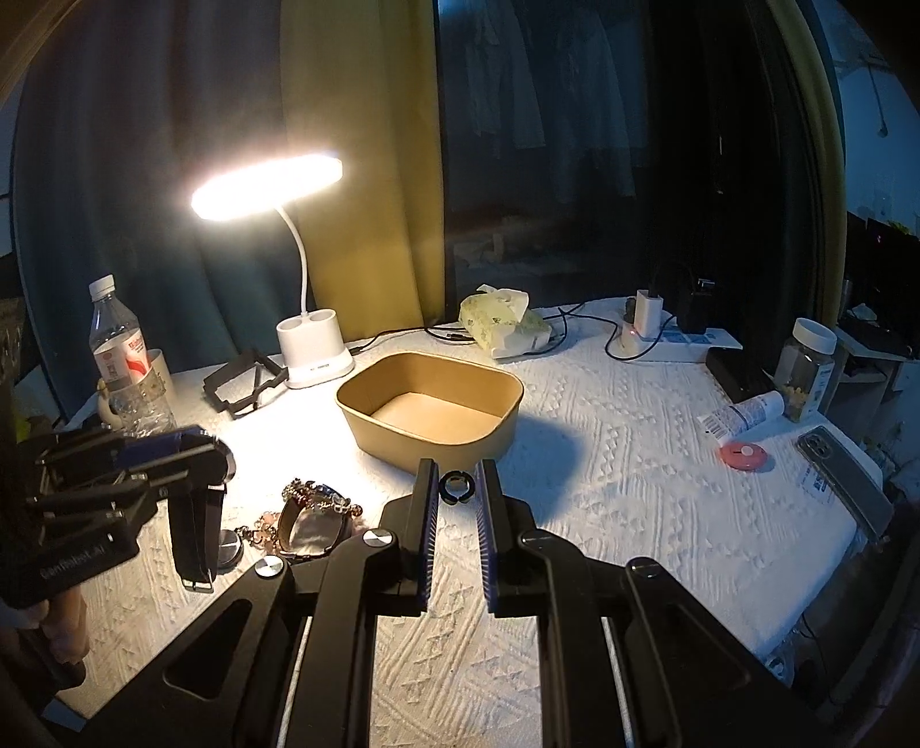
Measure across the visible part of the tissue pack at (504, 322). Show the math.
Real span: about 8.5 cm
Opposite edges: (477, 344), (528, 304)
Apparent span = sqrt((528 - 477)^2 + (344 - 304)^2) = 65 px
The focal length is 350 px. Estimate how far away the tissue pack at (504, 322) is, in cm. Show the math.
Distance from the camera = focal length * real span / apparent span = 350 * 8.5 / 65 = 45.8 cm
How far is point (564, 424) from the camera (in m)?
0.338
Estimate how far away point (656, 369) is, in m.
0.410
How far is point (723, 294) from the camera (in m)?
0.406
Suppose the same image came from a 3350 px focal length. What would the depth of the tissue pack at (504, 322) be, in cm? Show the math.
Distance from the camera = focal length * real span / apparent span = 3350 * 8.5 / 65 = 438.1 cm
